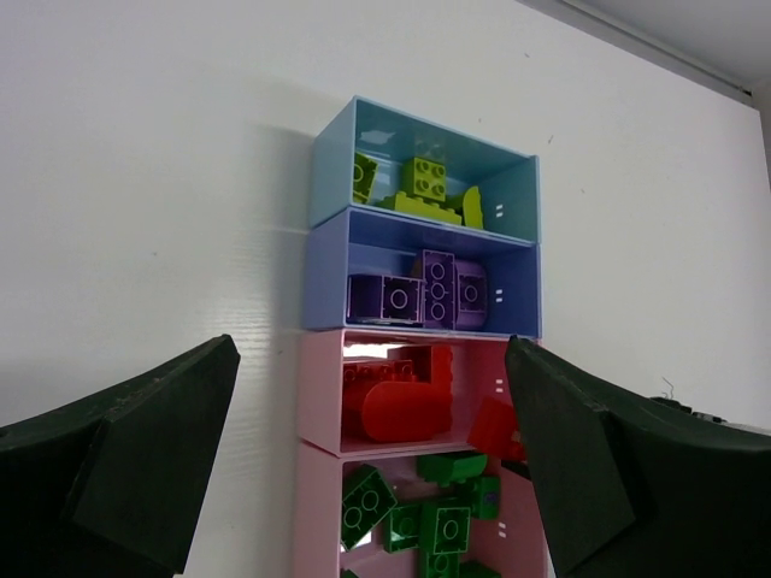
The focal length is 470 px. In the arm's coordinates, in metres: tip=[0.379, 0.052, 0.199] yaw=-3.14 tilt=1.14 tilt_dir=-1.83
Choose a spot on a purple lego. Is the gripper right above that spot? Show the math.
Purple lego: at (378, 298)
Where the gripper would land: (238, 367)
Error right in the image ≈ 0.083 m
Error up in the image ≈ 0.047 m
Image right, in the arm's axes = (cos(yaw), sin(yaw)) = (cos(-3.14), sin(-3.14)) = (-1.000, -0.002)
Image up, in the arm's axes = (-sin(yaw), cos(yaw)) = (0.002, -1.000)
Move = error right × image right + error up × image up = 0.083 × (-1.000, -0.002) + 0.047 × (0.002, -1.000) = (-0.083, -0.047) m
Target = tip + move = (0.379, 0.052) + (-0.083, -0.047) = (0.296, 0.005) m
Length of the move = √((-0.083)² + (-0.047)²) = 0.095 m
Lined up (within 0.02 m)? 0.095 ≥ 0.02, so no
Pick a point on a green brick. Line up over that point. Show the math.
Green brick: at (440, 469)
Where the gripper would land: (238, 367)
Error right in the image ≈ 0.145 m
Error up in the image ≈ -0.073 m
Image right, in the arm's axes = (cos(yaw), sin(yaw)) = (cos(-3.14), sin(-3.14)) = (-1.000, -0.002)
Image up, in the arm's axes = (-sin(yaw), cos(yaw)) = (0.002, -1.000)
Move = error right × image right + error up × image up = 0.145 × (-1.000, -0.002) + (-0.073) × (0.002, -1.000) = (-0.145, 0.073) m
Target = tip + move = (0.379, 0.052) + (-0.145, 0.073) = (0.234, 0.125) m
Length of the move = √((-0.145)² + 0.073²) = 0.162 m
Lined up to begin with (within 0.02 m)? 0.162 ≥ 0.02, so no
